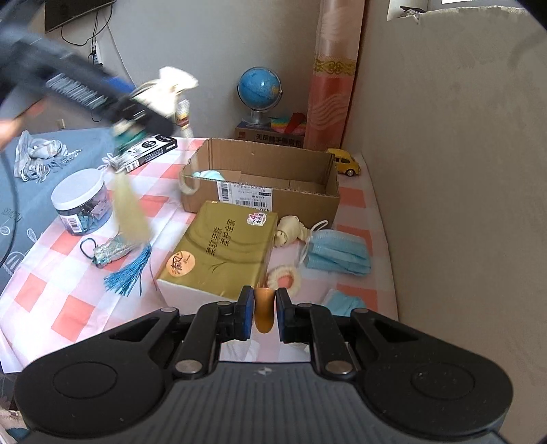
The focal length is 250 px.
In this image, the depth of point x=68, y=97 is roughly 0.086 m.
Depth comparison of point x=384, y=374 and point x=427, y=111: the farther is point x=427, y=111.
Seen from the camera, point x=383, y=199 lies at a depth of 0.427 m.
